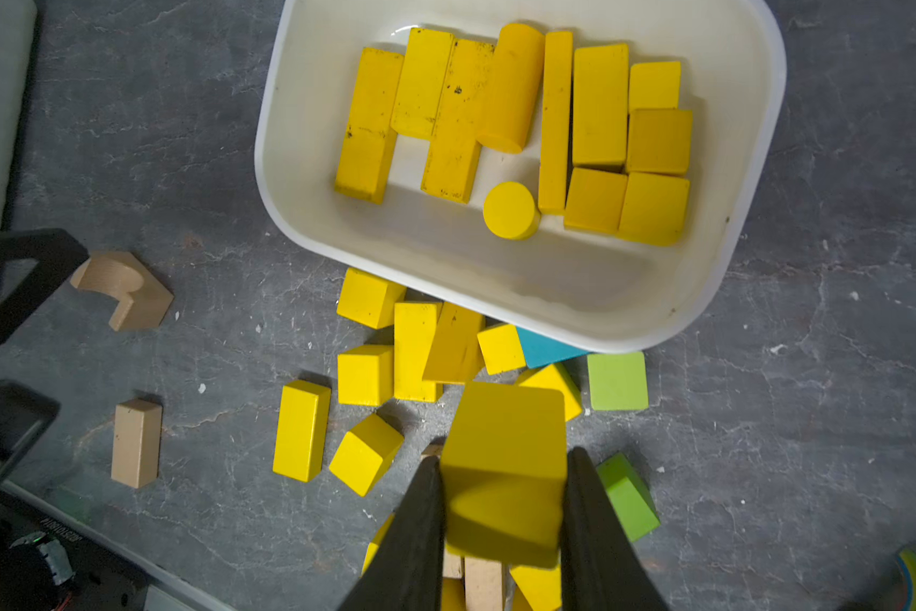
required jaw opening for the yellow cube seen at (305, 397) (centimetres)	3.4
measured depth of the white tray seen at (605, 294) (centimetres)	21.9
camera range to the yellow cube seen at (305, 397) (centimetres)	25.6
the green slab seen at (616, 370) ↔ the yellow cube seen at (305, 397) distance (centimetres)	21.2
